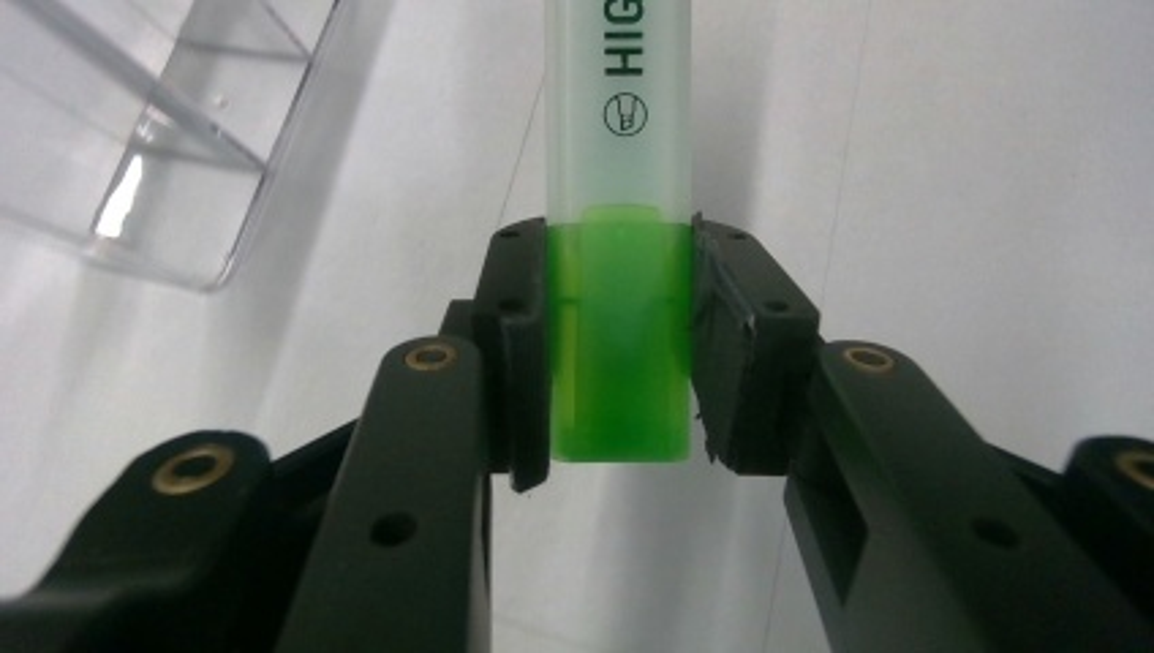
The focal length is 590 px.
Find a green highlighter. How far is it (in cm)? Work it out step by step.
Position in the image: (619, 259)
Endpoints: (547, 231), (688, 230)
Size in the image = √((688 - 547)² + (231 - 230)²) = 141 px
Actual size ≈ 2.2 cm
Depth = focal length · actual size / size in the image = 590 · 2.2 / 141 = 9.2 cm
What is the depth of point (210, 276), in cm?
18.4
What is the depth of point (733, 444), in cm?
8.5
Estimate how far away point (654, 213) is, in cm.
9.0
